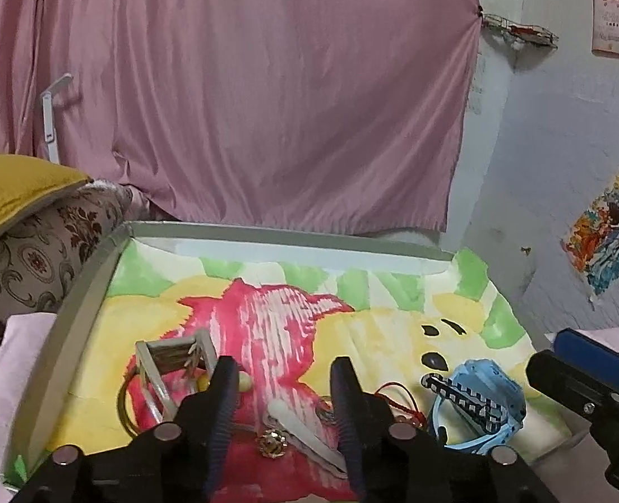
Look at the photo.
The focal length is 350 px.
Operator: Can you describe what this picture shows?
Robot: A black gripper reaches toward a tray with a colourful painted base holding several small accessories, with a pink curtain hanging behind it.
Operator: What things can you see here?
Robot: Painted tray, small accessories, blue fabric item, pink curtain, yellow cushion, black gripper
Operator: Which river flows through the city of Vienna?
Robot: The Danube flows through Vienna.
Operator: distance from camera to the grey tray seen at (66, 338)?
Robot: about 15.7 centimetres
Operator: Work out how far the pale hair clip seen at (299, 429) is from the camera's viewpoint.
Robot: about 15.8 centimetres
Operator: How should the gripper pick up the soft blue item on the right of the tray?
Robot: Close the fingers gently around its bunched fabric and lift slowly, watching that the strap doesn't catch on anything nearby.
